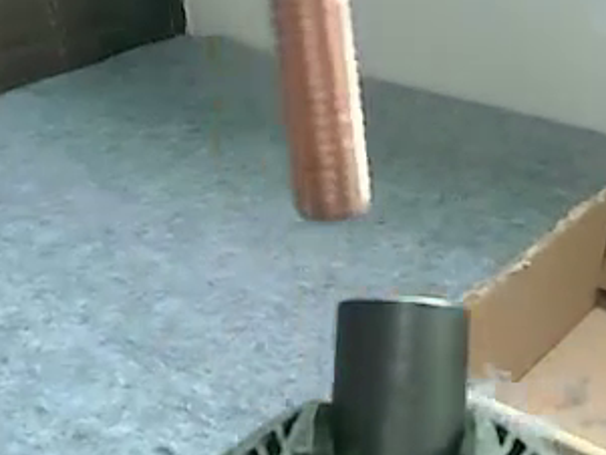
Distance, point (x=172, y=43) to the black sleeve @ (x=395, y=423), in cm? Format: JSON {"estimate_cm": 70.7}
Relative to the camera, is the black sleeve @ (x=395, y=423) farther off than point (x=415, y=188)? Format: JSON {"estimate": false}
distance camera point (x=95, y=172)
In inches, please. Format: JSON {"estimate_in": 22.3}
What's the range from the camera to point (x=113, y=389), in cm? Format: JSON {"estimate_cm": 37.2}
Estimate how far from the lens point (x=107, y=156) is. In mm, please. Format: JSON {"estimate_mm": 587}
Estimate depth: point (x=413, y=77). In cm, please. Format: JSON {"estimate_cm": 63.0}
